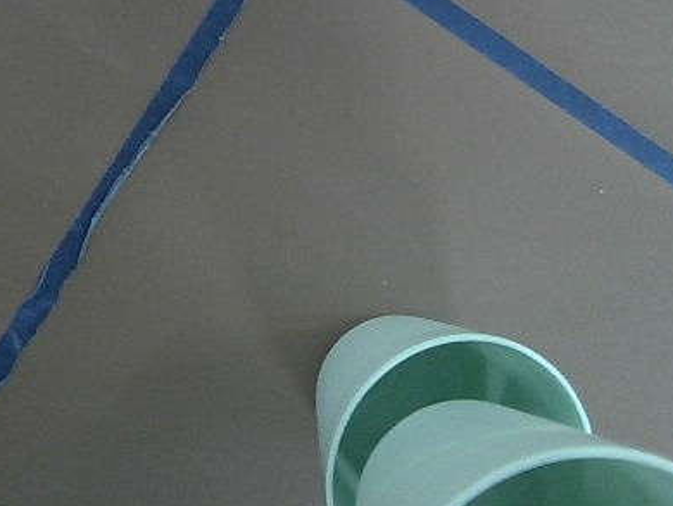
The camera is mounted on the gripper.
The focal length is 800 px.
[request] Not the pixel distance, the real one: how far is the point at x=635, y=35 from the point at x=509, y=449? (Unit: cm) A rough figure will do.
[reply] 19 cm
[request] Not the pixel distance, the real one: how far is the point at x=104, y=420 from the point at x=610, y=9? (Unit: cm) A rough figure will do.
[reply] 24 cm
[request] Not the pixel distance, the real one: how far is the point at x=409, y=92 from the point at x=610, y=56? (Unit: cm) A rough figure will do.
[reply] 8 cm
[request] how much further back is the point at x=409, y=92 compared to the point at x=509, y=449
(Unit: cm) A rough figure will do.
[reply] 10 cm
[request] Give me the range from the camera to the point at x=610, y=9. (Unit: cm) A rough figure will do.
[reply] 30 cm
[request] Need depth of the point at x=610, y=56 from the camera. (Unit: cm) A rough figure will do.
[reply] 30 cm
